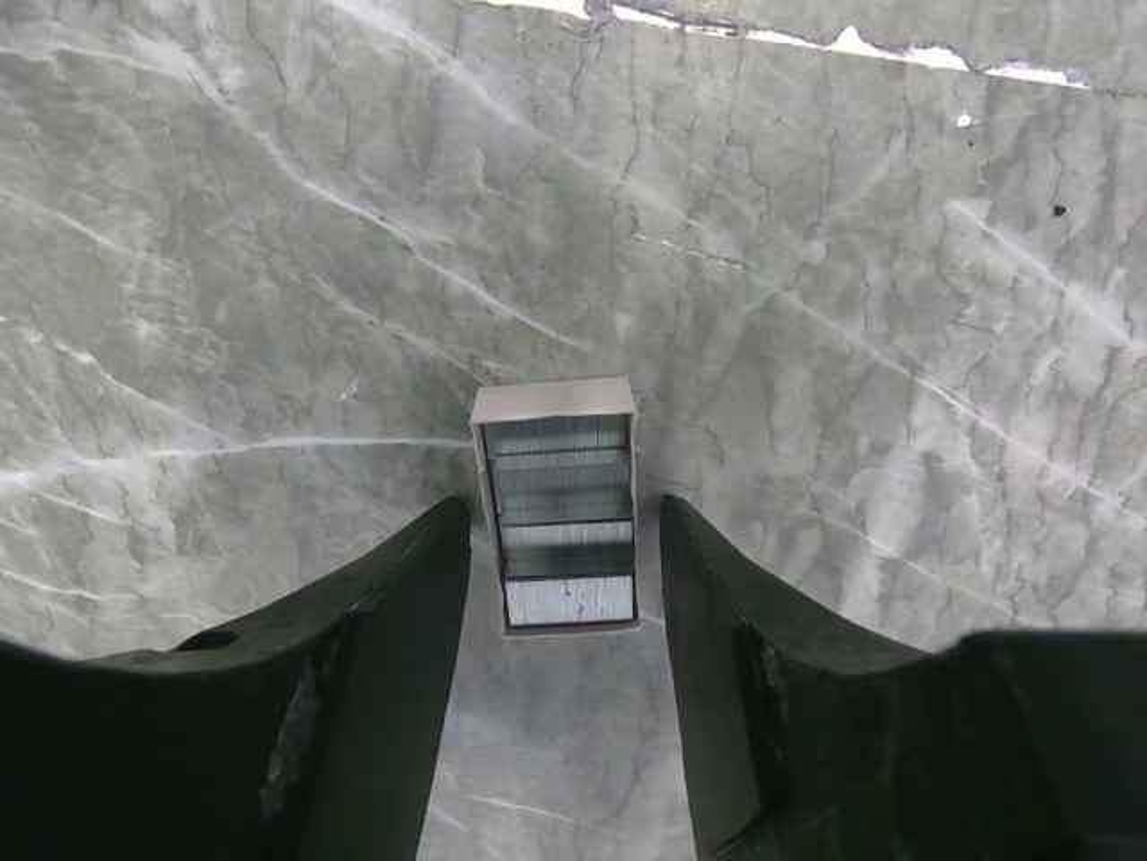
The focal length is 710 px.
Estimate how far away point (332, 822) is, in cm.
7.5
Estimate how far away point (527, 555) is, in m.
0.140
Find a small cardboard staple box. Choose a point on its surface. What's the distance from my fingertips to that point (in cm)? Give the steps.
Where the fingertips would meet: pixel (561, 514), depth ≈ 14.9 cm
Small cardboard staple box: pixel (551, 440), depth ≈ 12.9 cm
Ahead = object depth − fingertip depth = 12.9 − 14.9 = -2.0 cm
Right of the fingertips ≈ -0.1 cm
Down from the fingertips ≈ -1.6 cm
Total distance = √(ahead² + right² + down²) = √((-2.0)² + (-0.1)² + (-1.6)²) = 2.6 cm
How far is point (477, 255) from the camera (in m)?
0.127
